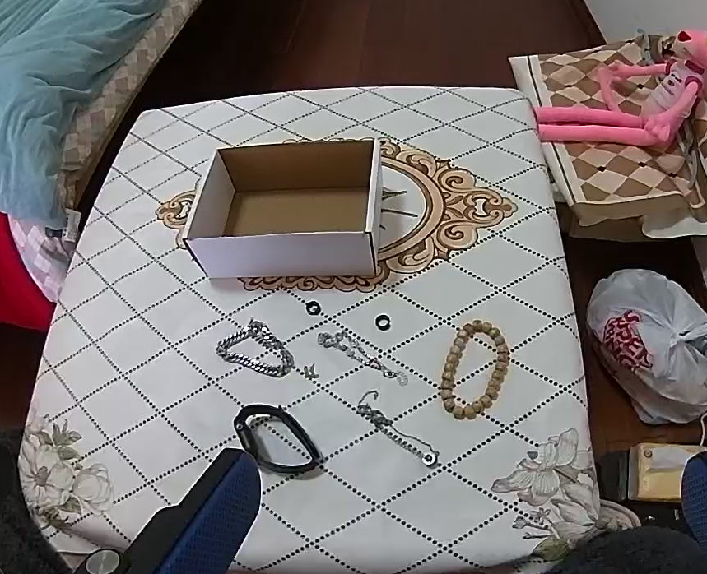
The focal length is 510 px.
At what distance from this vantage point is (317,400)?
43.7cm

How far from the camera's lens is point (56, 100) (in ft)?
2.040

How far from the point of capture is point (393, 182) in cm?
55.5

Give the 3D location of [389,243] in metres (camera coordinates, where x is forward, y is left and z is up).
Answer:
(0.513, -0.036, 0.044)

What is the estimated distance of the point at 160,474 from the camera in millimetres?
418

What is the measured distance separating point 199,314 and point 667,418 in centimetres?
76.1

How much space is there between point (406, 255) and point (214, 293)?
20.0 centimetres

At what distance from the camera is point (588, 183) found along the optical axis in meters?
0.813

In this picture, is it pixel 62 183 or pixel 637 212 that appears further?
pixel 637 212

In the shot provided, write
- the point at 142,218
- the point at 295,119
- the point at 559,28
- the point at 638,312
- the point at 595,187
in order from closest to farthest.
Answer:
the point at 142,218 < the point at 295,119 < the point at 638,312 < the point at 595,187 < the point at 559,28

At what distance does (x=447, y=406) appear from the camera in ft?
1.360

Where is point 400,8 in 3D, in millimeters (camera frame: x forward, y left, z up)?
(1594, -118, 978)

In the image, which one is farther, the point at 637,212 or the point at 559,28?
the point at 559,28

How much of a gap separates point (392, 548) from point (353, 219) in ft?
1.064

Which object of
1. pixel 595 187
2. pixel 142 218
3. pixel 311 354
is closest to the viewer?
pixel 311 354

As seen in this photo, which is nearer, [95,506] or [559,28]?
[95,506]

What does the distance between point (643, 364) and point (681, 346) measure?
76 millimetres

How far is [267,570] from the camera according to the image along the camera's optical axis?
37.2 centimetres

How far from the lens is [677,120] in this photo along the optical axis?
733 millimetres

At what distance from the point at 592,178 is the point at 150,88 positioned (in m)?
1.390

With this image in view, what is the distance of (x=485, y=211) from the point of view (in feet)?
1.706

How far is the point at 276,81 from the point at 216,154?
102.7 cm

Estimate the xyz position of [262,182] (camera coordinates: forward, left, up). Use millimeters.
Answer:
(569, 106, 119)
